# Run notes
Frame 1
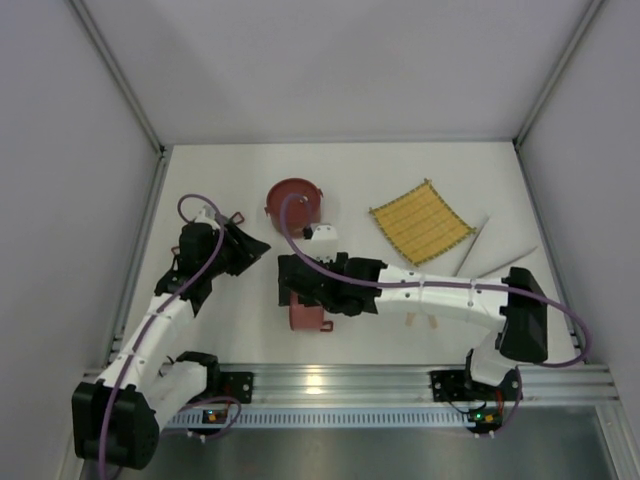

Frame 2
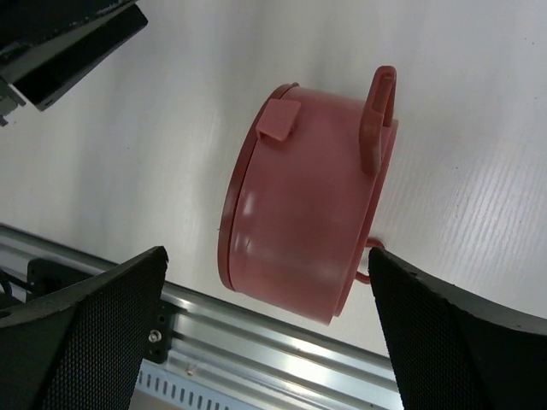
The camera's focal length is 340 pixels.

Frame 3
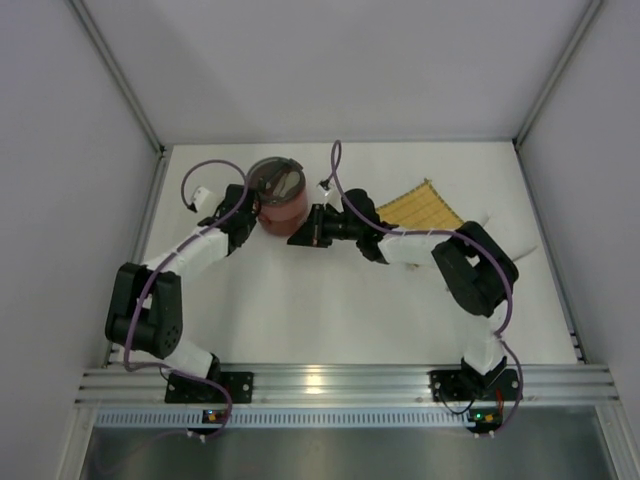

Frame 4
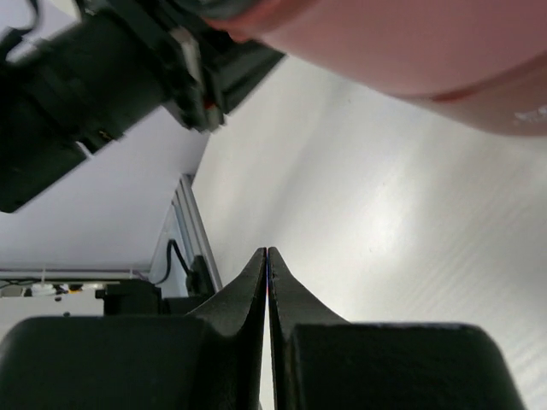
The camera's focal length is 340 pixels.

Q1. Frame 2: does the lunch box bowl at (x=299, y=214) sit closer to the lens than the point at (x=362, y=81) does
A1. yes

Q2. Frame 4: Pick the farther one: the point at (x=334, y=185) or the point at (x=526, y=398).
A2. point at (x=334, y=185)

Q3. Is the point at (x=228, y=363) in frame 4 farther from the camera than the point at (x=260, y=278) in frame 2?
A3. no

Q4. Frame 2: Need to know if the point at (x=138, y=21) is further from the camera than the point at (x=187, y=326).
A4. no

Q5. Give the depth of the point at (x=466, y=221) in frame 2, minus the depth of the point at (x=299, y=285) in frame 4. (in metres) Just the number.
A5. 0.168

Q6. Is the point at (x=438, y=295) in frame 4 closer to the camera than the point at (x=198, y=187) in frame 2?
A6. yes

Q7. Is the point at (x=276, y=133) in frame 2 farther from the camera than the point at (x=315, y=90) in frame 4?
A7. no

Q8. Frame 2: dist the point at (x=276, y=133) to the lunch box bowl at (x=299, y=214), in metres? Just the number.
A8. 0.040

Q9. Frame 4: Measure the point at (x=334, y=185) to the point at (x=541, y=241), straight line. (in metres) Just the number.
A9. 0.158

